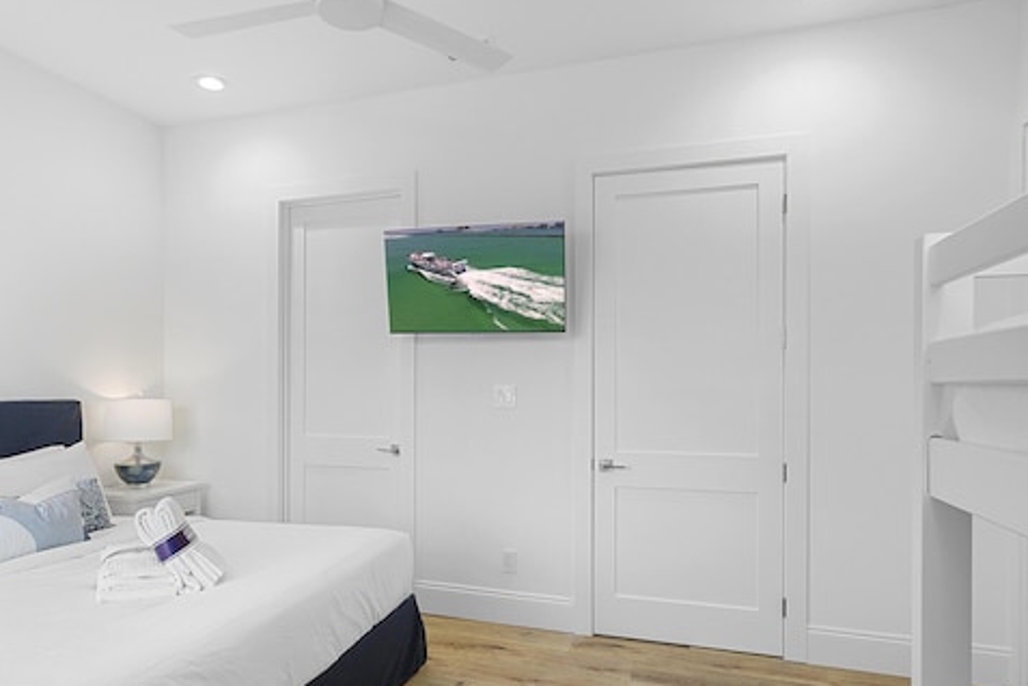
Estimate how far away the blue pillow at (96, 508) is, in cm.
299.3
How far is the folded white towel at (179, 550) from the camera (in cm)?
214.5
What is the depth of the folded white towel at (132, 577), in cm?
208.6
